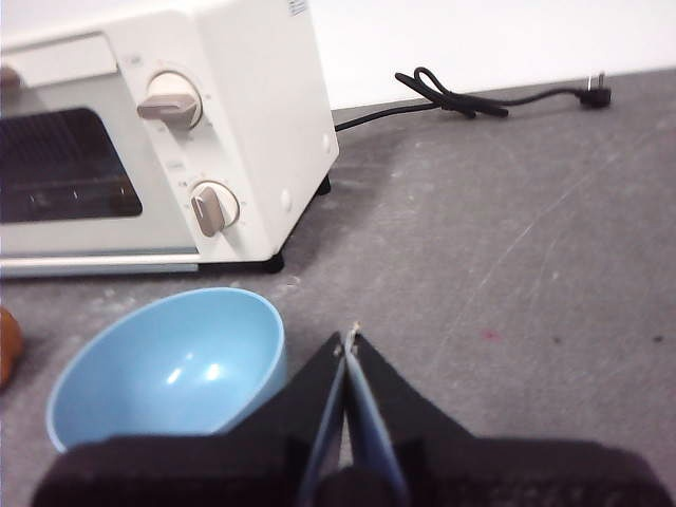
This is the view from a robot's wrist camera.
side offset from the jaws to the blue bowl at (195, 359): 96 mm left
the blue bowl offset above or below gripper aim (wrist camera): 103 mm down
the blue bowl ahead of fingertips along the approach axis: 146 mm
